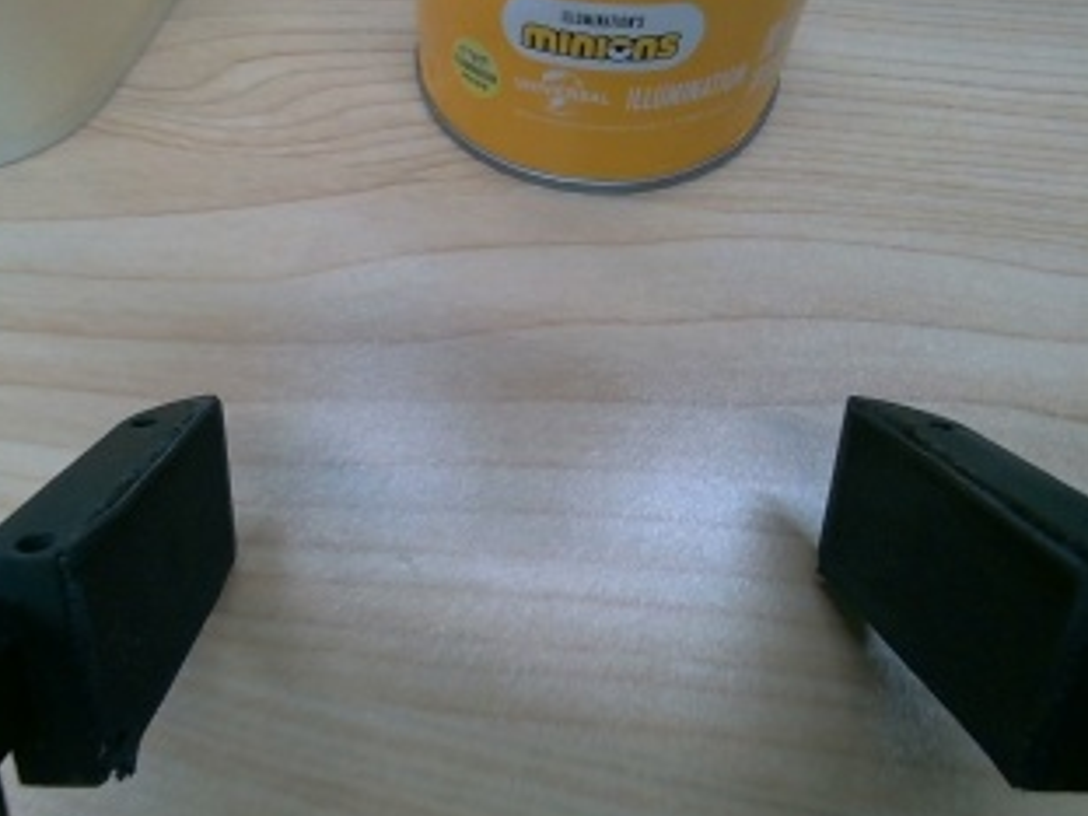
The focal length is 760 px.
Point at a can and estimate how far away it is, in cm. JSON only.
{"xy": [603, 89], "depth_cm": 11.3}
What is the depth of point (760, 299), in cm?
12.1
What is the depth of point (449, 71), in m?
0.13
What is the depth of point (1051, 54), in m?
0.14
